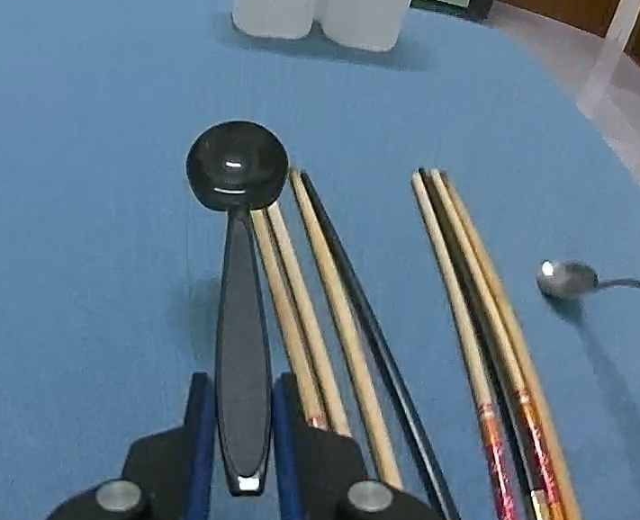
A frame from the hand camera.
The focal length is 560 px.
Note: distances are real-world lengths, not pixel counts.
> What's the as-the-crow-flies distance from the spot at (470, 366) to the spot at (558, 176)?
That's roughly 203 mm.
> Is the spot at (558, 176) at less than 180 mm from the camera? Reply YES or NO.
NO.
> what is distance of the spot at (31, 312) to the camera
About 207 mm from the camera.
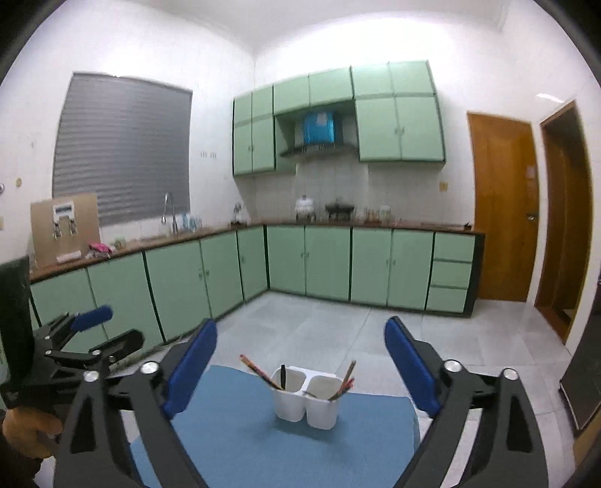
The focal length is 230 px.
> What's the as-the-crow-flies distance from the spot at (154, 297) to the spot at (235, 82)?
That's roughly 2832 mm.
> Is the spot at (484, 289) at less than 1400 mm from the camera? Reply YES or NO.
NO.
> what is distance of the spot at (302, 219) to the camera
About 2460 mm from the camera.
